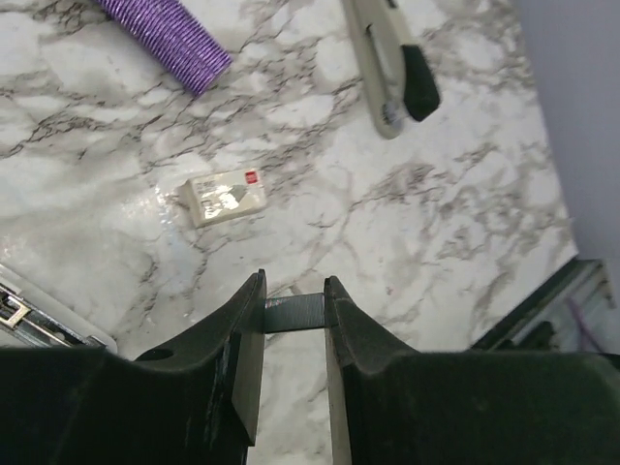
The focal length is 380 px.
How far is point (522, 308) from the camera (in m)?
0.503
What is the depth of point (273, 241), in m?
0.302
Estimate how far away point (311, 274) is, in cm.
31.9
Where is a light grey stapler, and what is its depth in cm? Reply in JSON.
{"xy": [394, 70], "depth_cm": 34.6}
